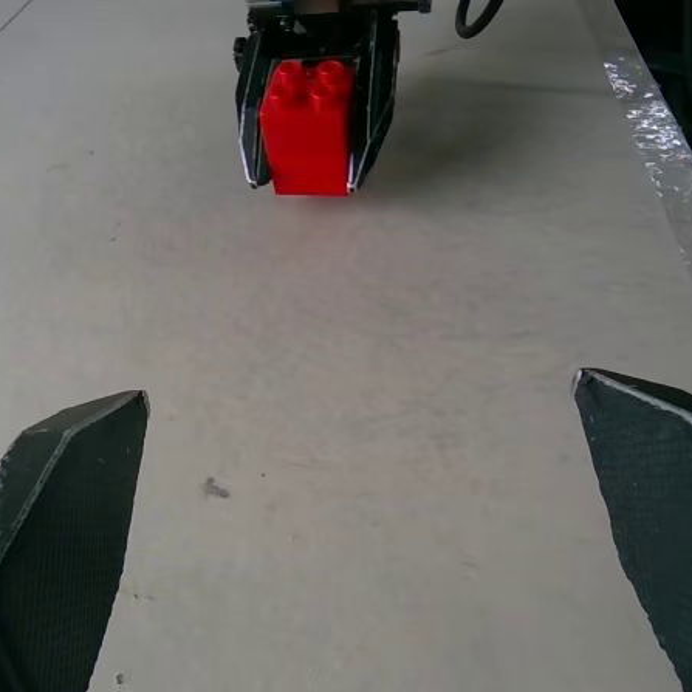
Please work out how wide the red cube is. I need it in m. No need to be exact. 0.03
How long is the red cube in actual size? I need it in m. No need to be exact. 0.05
